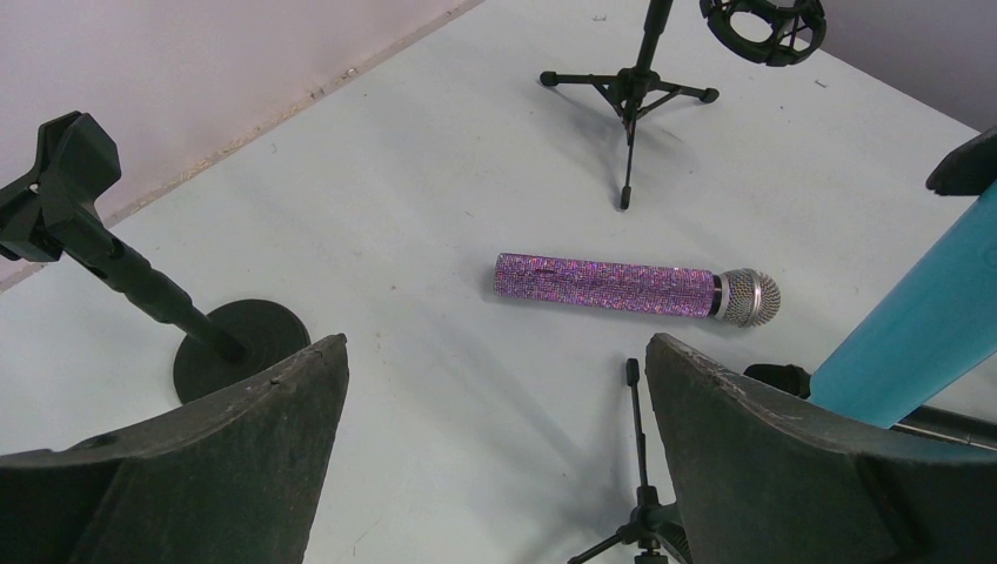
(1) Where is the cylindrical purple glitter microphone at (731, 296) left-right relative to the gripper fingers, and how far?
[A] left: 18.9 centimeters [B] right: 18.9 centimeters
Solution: B
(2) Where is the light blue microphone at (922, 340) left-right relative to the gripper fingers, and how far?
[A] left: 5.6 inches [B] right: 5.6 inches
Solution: B
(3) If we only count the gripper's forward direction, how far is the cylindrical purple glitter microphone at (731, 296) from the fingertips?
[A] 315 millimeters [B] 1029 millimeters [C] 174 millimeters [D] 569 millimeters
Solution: C
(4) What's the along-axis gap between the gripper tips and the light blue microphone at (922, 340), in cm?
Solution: 1.1 centimeters
